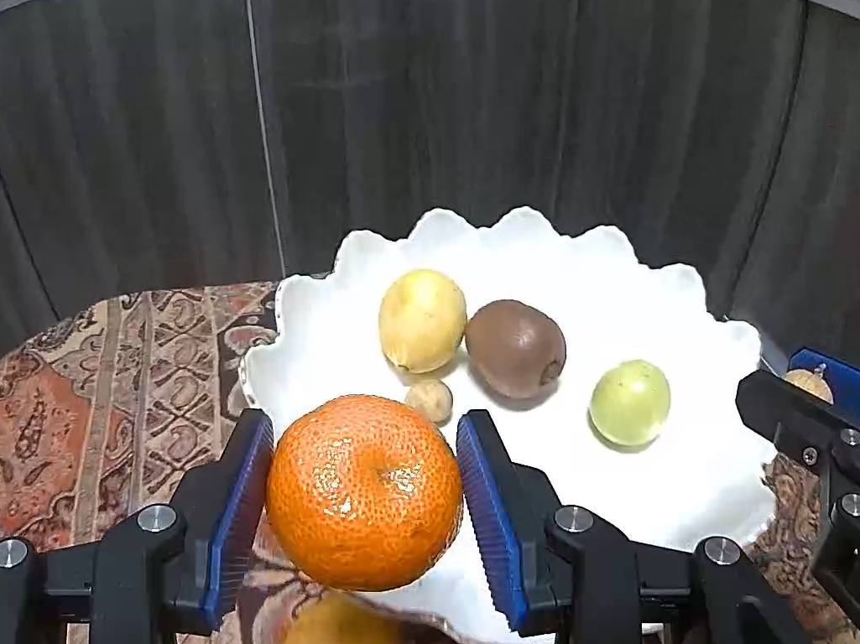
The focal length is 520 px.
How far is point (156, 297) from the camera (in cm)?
38.7
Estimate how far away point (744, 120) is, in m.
0.366
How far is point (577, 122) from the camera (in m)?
0.672
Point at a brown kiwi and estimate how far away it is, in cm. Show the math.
Location: (517, 347)
Edges: (477, 310), (551, 384)
Size in the image = √((551 − 477)² + (384 − 310)²) = 105 px
Actual size ≈ 5.9 cm
Depth = focal length × actual size / size in the image = 520 × 5.9 / 105 = 29.2 cm
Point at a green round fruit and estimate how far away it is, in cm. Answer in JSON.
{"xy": [628, 403], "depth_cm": 24.3}
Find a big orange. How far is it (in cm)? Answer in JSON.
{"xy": [362, 480], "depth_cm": 9.7}
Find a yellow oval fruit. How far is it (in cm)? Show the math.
Location: (423, 313)
Edges: (378, 321), (466, 321)
Size in the image = 466 − 378 = 88 px
Actual size ≈ 5.1 cm
Depth = focal length × actual size / size in the image = 520 × 5.1 / 88 = 30.1 cm
